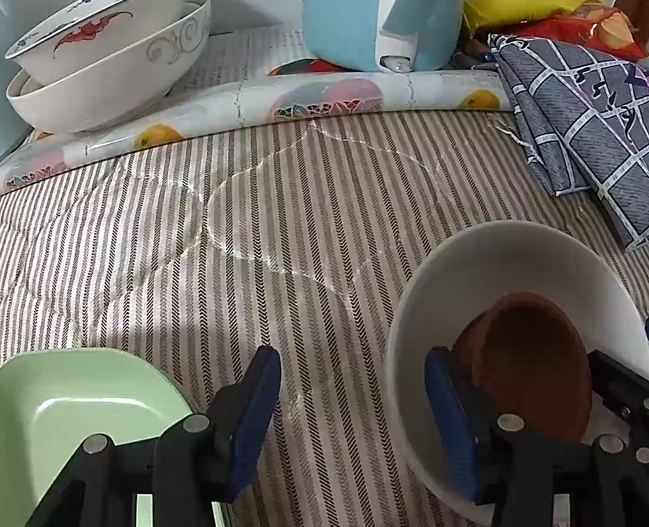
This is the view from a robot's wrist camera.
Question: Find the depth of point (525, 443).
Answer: 64 millimeters

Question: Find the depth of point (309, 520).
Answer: 131 millimeters

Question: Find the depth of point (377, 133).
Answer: 240 millimeters

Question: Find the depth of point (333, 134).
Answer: 240 millimeters

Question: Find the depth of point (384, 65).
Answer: 246 millimeters

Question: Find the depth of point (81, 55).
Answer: 169 millimeters

